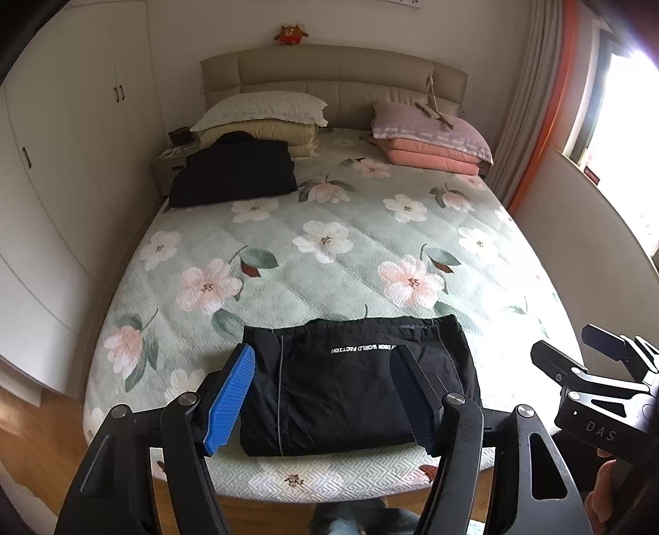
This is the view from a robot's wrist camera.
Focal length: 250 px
viewer distance to the point at x=318, y=69 (centimetres)	134
the point at x=357, y=198 distance to camera (centimetres)	104
distance the point at x=504, y=373 to the point at x=140, y=316 (centimetres)	113
the point at x=132, y=169 depth (centimetres)	138
depth of the point at x=504, y=373 (centimetres)	58
farther from camera (the point at x=428, y=261 vs the point at x=488, y=208)	point at x=488, y=208
depth to the point at x=140, y=316 (centimetres)	64
the point at x=488, y=208–the point at x=132, y=169 distance (centimetres)	239
